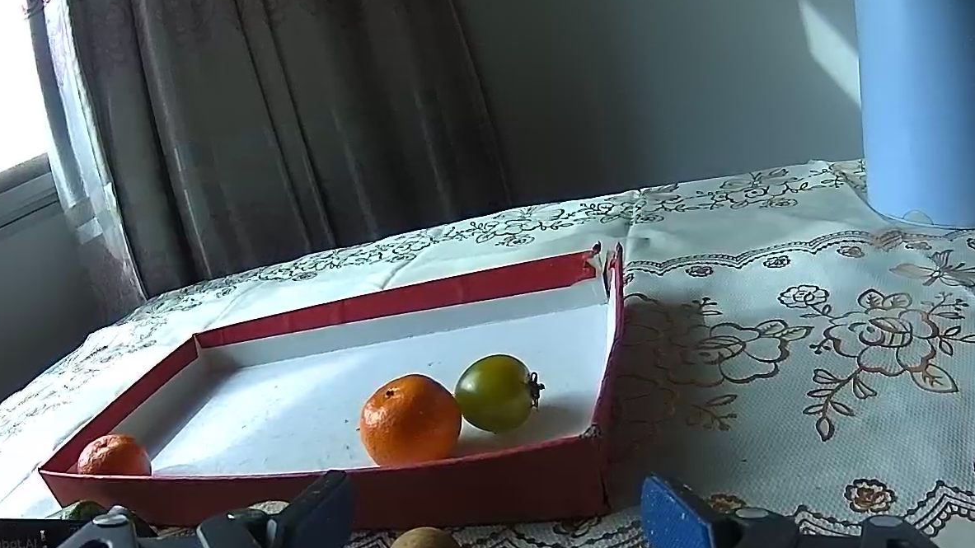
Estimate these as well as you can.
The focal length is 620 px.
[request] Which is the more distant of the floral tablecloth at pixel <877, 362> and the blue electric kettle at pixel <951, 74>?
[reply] The blue electric kettle
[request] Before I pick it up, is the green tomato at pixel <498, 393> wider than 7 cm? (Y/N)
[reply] N
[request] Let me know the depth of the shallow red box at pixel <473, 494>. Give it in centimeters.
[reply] 21.1 cm
